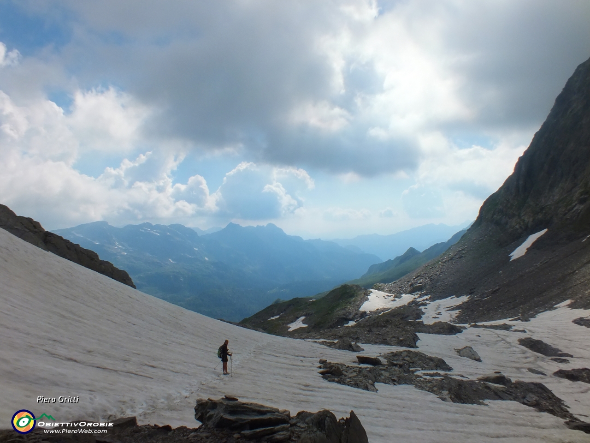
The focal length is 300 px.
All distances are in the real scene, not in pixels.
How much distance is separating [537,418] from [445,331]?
83.6 ft

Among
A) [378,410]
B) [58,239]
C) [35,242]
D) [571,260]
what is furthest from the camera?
[571,260]

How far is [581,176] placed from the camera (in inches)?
3083

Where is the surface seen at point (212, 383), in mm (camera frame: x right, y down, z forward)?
(-4474, 8761, 16297)

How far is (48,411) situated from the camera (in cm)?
919

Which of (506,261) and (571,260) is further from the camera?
(506,261)

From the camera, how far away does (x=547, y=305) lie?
48250 millimetres

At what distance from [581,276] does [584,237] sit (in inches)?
775

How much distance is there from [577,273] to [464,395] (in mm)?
50940

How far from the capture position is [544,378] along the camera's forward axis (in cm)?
2416

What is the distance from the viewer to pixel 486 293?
6625 centimetres

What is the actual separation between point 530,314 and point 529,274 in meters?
21.0

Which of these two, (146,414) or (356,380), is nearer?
(146,414)

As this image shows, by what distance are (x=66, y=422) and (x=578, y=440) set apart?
22135 millimetres

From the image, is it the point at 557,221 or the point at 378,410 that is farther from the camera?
the point at 557,221

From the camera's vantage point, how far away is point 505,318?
50250mm

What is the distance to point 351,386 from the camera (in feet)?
63.2

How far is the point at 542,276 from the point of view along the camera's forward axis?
5950 centimetres

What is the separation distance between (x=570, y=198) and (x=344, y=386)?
9055 centimetres

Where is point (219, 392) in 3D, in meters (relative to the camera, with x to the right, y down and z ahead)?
(-3.81, 8.63, 15.23)

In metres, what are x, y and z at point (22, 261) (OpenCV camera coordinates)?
(-22.30, 3.30, 24.66)

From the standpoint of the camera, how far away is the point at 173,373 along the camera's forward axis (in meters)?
16.5

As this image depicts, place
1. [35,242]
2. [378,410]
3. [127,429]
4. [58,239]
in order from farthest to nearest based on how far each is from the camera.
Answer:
[58,239], [35,242], [378,410], [127,429]
